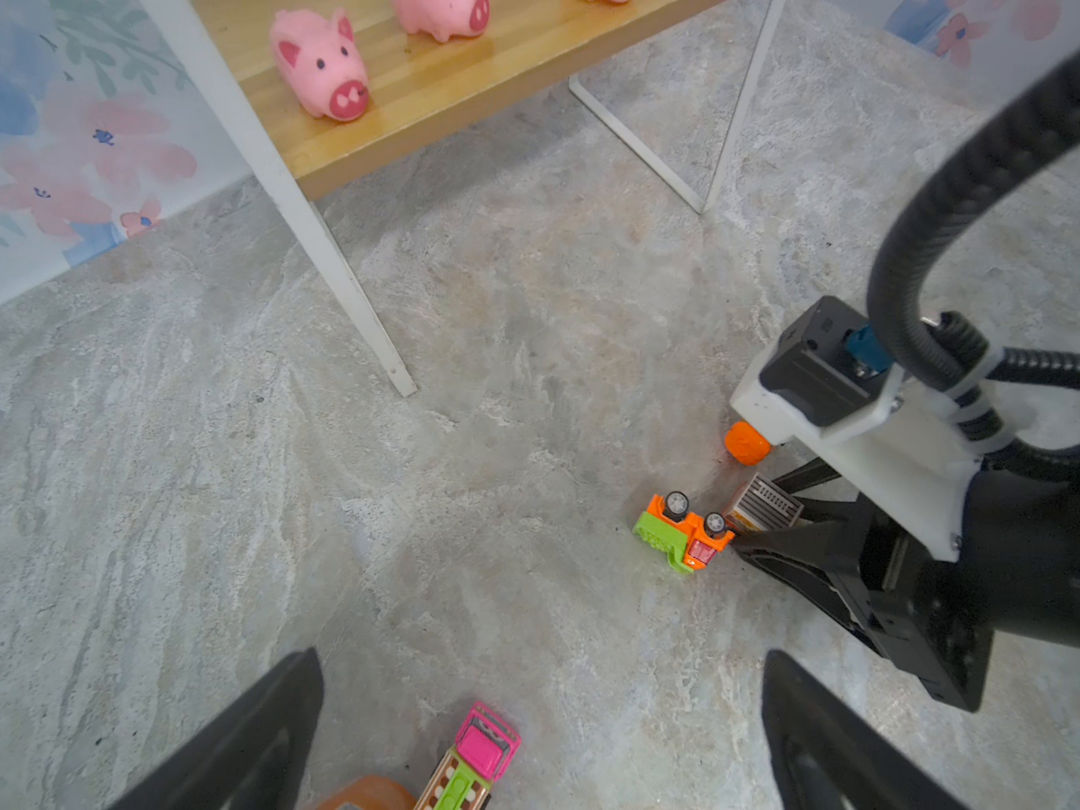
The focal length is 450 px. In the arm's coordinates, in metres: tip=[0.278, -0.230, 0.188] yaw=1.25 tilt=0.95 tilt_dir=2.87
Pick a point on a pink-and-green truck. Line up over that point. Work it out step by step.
Pink-and-green truck: at (478, 758)
Going straight down, the gripper lands at: (557, 670)
Gap right in the image ≈ -0.037 m
Gap up in the image ≈ -0.033 m
Image right, in the arm's axes = (cos(yaw), sin(yaw)) = (cos(1.25), sin(1.25)) = (0.315, 0.949)
Image up, in the arm's axes = (-sin(yaw), cos(yaw)) = (-0.949, 0.315)
Move = gap right · image right + gap up · image up = -0.037 · (0.315, 0.949) + (-0.033) · (-0.949, 0.315) = (0.020, -0.046) m
Goal = tip + move = (0.278, -0.230) + (0.020, -0.046) = (0.298, -0.276) m
Distance to move = √(0.020² + (-0.046)²) = 0.050 m
Lined up before moving (within 0.02 m)? 0.050 ≥ 0.02, so no
